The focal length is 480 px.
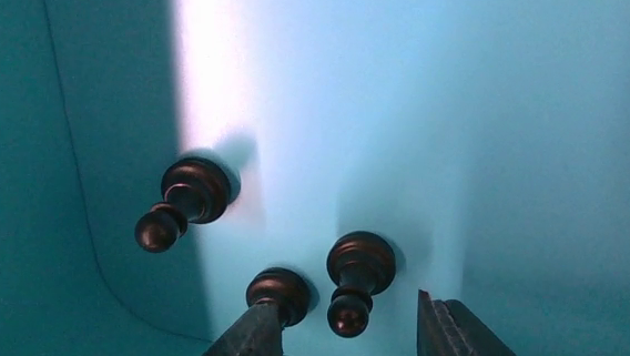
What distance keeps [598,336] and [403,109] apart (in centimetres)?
7.0

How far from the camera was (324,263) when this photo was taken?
115 mm

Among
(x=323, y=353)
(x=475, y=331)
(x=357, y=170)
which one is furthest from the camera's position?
(x=323, y=353)

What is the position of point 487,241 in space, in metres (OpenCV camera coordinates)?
(0.038, 0.014, 0.102)

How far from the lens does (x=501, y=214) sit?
9.8 cm

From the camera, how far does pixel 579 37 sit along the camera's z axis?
0.079 metres

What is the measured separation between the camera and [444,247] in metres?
0.106

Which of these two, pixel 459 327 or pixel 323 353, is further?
pixel 323 353

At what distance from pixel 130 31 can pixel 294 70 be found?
0.036 meters

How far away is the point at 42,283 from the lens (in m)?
0.114

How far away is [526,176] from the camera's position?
3.68 inches

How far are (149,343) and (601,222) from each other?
118mm

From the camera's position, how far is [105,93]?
0.108 m

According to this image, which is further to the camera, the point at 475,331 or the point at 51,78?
the point at 51,78

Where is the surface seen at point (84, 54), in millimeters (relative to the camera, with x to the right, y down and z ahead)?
(-49, -27, 105)

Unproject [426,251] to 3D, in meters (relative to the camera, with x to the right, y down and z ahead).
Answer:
(0.025, 0.017, 0.107)

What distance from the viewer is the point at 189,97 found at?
0.104 metres

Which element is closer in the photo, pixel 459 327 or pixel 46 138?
pixel 459 327

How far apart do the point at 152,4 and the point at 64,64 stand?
27 millimetres

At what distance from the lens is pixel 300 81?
0.316 ft

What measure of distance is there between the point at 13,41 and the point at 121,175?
3.6 centimetres

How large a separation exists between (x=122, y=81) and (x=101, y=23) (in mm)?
12

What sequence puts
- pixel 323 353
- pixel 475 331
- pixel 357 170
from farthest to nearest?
1. pixel 323 353
2. pixel 357 170
3. pixel 475 331
